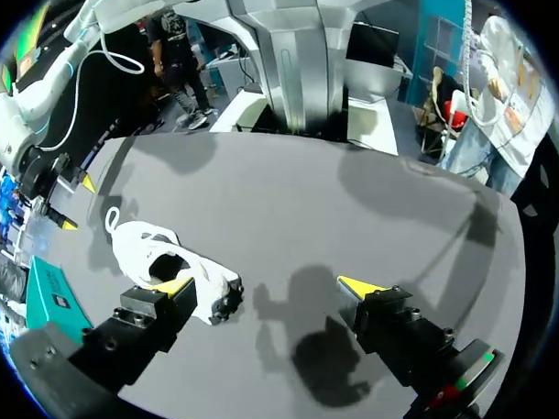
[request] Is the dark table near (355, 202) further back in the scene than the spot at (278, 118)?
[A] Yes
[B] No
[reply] B
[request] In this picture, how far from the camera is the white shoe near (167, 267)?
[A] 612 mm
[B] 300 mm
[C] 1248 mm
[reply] B
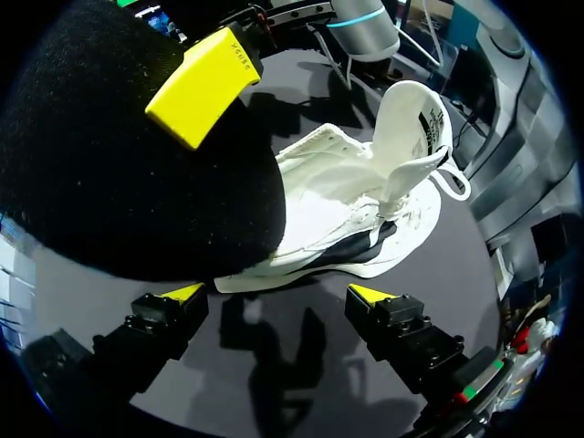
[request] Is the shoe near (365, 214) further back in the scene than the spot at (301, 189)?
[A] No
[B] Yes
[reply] A
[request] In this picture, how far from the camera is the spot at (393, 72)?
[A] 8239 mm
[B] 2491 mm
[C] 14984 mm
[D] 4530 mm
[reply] B
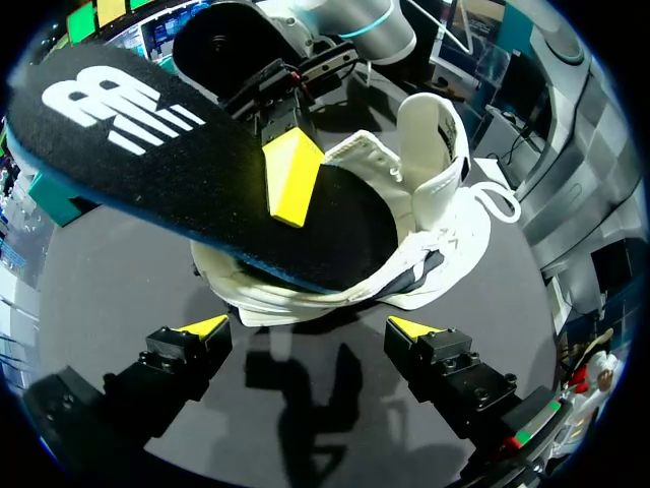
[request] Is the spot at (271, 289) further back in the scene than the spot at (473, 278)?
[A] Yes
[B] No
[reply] B
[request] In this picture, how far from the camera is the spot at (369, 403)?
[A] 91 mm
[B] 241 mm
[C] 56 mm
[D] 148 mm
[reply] D
